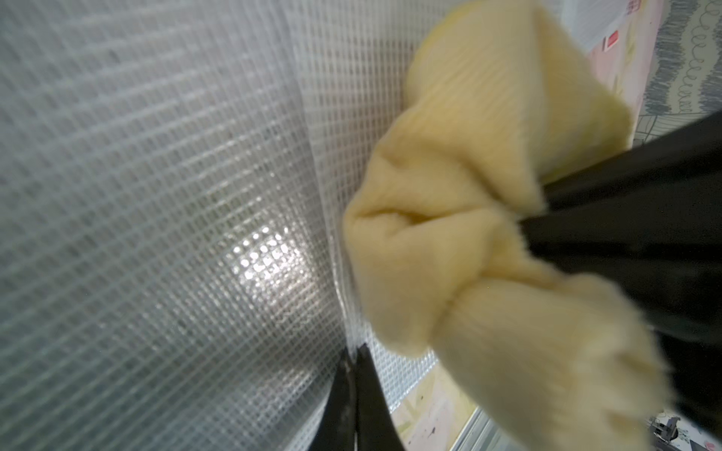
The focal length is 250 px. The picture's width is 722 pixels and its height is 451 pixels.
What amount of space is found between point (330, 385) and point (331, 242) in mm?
50

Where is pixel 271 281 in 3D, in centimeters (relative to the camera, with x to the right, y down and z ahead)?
(-2.3, 1.5, 6.8)

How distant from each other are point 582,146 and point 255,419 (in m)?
0.128

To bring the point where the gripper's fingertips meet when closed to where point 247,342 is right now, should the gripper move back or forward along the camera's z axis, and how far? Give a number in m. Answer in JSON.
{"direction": "back", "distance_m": 0.027}

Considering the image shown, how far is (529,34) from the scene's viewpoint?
6.2 cm

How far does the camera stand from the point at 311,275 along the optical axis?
0.076 metres

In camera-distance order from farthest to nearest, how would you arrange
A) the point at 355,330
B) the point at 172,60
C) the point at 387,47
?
the point at 355,330, the point at 387,47, the point at 172,60

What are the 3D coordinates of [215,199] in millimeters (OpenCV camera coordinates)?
(-31, -4, 55)

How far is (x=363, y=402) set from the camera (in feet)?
0.226

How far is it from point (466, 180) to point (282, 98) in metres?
0.047

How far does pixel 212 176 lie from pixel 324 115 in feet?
0.098

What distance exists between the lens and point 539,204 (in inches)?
2.77

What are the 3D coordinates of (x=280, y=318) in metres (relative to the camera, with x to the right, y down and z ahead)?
(-0.022, 0.026, 0.073)

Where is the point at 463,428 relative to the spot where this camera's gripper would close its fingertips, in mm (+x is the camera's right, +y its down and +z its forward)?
(78, 92, 88)

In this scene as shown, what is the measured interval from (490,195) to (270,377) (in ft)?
0.259

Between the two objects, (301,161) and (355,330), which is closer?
(301,161)

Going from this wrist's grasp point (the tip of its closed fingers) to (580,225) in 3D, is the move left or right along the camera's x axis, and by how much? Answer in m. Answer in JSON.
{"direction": "right", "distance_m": 0.056}

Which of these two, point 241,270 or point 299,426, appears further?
point 299,426

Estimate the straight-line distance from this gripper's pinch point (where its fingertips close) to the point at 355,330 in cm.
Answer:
1.3

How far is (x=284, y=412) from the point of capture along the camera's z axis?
0.080m

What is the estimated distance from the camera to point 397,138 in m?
0.062

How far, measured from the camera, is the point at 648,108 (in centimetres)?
41.4

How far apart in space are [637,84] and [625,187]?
394 millimetres

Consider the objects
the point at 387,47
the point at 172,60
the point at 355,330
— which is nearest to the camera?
the point at 172,60

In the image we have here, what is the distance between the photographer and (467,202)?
62 mm

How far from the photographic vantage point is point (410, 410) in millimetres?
132
